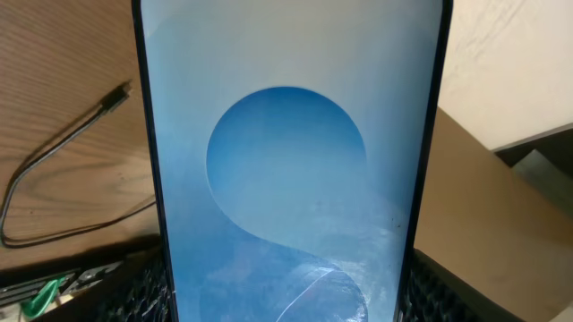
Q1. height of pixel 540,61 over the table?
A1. 240mm

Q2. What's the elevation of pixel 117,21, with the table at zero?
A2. 0mm

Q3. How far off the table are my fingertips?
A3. 212mm

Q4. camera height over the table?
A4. 211mm

